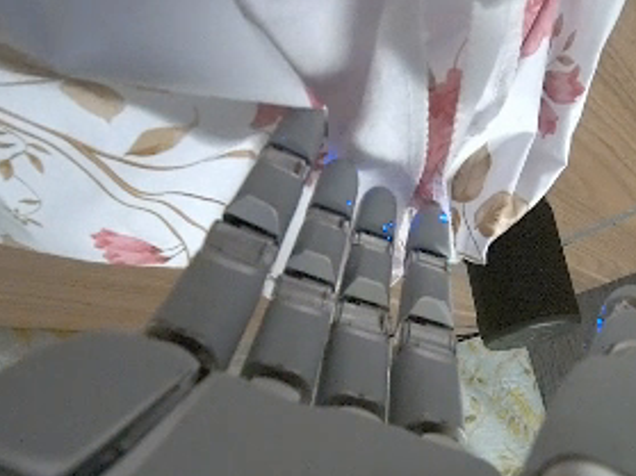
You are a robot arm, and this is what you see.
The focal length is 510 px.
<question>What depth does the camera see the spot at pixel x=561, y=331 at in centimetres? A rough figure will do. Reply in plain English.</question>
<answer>From the viewpoint of this photo, the spot at pixel x=561, y=331 is 37 cm away.</answer>
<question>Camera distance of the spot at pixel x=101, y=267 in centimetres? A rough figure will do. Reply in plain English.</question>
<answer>The spot at pixel x=101, y=267 appears at a camera distance of 41 cm.</answer>
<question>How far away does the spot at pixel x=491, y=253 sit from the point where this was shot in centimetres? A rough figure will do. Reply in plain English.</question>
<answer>As far as I can tell, the spot at pixel x=491, y=253 is 38 cm from the camera.</answer>
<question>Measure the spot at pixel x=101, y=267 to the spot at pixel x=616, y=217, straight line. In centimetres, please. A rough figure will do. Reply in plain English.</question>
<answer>The distance separating the spot at pixel x=101, y=267 and the spot at pixel x=616, y=217 is roughly 45 cm.</answer>
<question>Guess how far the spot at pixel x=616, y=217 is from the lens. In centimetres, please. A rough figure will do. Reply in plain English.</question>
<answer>The picture puts the spot at pixel x=616, y=217 at a depth of 45 cm.</answer>
